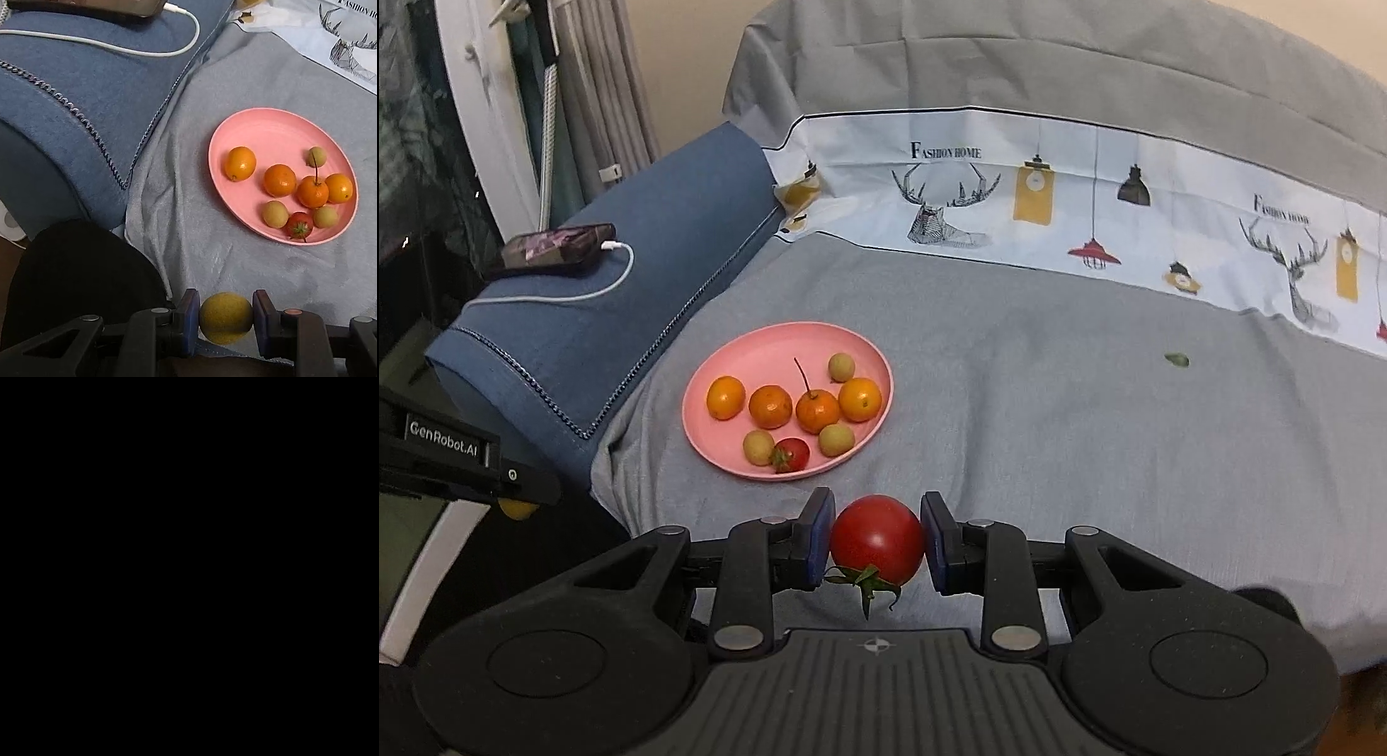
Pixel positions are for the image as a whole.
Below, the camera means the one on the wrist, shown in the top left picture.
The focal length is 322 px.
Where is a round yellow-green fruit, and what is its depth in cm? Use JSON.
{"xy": [225, 318], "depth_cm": 12.7}
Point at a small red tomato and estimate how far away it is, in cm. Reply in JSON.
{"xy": [299, 227], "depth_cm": 34.7}
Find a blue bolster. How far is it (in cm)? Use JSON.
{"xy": [72, 73], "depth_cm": 21.1}
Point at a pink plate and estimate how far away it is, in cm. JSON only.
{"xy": [271, 124], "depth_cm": 42.6}
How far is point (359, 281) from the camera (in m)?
0.364
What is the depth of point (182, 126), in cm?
37.0
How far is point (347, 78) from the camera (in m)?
0.562
